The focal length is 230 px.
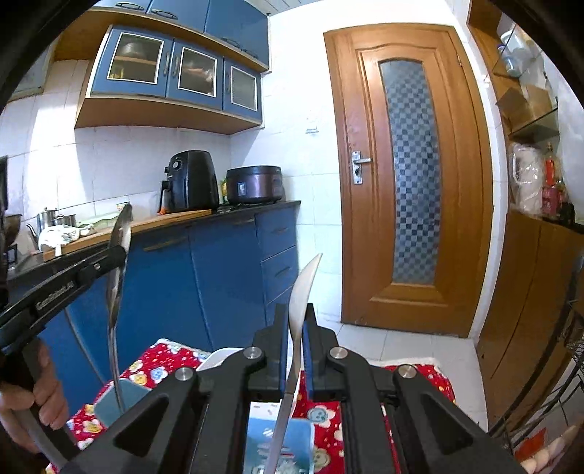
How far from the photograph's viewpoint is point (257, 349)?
0.08 m

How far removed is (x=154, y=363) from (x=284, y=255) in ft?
3.25

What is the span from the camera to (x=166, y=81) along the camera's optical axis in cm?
64.5

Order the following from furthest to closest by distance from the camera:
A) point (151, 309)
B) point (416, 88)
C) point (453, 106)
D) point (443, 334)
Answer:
point (443, 334) > point (416, 88) > point (453, 106) > point (151, 309)

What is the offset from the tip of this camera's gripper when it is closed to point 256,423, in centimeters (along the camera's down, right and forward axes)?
(9.6, -2.9, 0.6)

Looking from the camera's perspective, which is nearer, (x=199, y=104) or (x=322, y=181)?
(x=199, y=104)

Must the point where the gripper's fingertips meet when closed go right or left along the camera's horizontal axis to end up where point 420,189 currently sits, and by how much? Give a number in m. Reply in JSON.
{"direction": "right", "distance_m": 0.658}

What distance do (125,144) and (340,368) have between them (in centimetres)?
127.0

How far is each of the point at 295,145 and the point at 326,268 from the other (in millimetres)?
784

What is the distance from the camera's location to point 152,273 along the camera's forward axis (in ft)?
1.91

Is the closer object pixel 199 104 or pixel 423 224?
pixel 199 104

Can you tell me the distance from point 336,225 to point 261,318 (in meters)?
0.67

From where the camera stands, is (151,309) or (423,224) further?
(423,224)

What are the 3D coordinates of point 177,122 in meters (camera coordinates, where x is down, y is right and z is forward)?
(-0.726, -0.638, 0.968)

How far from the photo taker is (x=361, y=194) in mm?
1130

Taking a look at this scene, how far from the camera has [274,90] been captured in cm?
118.9

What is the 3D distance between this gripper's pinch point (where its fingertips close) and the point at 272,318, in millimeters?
1139

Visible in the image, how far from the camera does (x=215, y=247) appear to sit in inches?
32.20

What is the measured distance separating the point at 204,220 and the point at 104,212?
22.42 inches

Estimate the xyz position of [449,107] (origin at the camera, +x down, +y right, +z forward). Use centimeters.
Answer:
(-76.1, 81.6, 76.6)

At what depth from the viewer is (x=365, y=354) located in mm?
1101

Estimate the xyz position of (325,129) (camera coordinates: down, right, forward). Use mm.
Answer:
(-709, 184, 1139)

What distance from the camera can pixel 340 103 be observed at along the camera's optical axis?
1024mm

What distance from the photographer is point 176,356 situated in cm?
36.7

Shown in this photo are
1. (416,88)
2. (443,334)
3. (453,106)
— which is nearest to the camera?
(453,106)

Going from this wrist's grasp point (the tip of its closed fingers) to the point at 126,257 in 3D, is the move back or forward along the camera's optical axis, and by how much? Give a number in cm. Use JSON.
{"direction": "forward", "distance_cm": 3.5}

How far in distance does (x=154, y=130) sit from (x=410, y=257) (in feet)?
5.18
